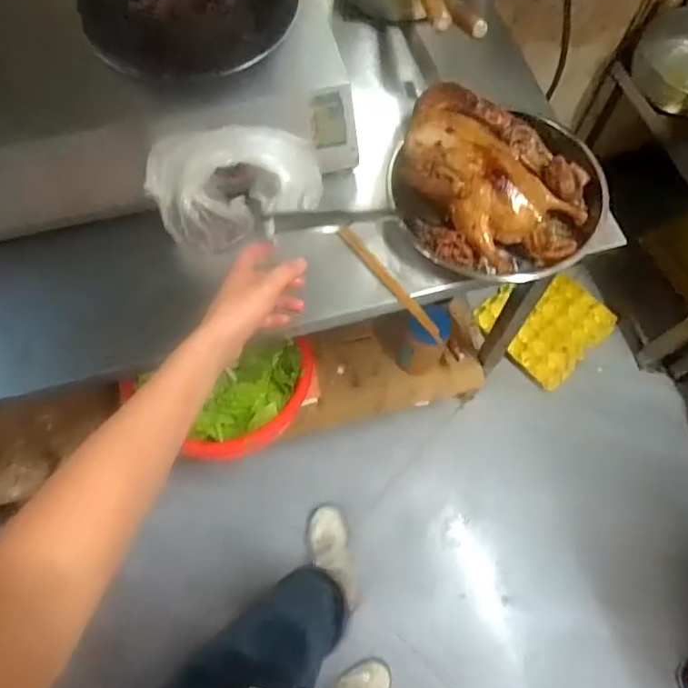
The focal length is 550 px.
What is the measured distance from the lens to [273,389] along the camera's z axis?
100.7cm

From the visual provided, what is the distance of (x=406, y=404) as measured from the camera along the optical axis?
1216 millimetres

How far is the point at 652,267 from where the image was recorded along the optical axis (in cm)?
148.9

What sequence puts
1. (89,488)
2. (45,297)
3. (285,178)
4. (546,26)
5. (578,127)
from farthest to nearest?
(578,127) → (546,26) → (45,297) → (285,178) → (89,488)

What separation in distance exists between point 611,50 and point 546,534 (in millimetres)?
1140

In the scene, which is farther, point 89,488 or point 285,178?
point 285,178

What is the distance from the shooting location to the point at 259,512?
1366mm

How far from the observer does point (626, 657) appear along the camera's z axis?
50.58 inches

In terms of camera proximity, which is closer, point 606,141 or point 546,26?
point 546,26

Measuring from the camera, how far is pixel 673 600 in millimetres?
1295

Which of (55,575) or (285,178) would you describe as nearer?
(55,575)

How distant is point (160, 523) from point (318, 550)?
1.251 ft

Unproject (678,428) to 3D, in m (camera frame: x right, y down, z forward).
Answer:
(0.835, 0.210, 1.373)

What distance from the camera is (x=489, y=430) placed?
142.9cm

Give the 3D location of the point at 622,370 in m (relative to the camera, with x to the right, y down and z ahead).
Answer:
(0.729, 0.068, 1.438)

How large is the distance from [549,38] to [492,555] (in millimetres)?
1175

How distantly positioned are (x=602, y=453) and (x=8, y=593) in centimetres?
138.6

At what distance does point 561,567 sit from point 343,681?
1.921 feet

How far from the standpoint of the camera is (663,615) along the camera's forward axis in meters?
1.29

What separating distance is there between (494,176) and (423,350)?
1.828 feet

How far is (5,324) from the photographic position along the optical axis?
0.85 meters

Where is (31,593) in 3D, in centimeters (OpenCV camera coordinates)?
(-16.8, 13.4, 29.7)

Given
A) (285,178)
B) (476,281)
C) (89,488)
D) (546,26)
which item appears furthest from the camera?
(546,26)
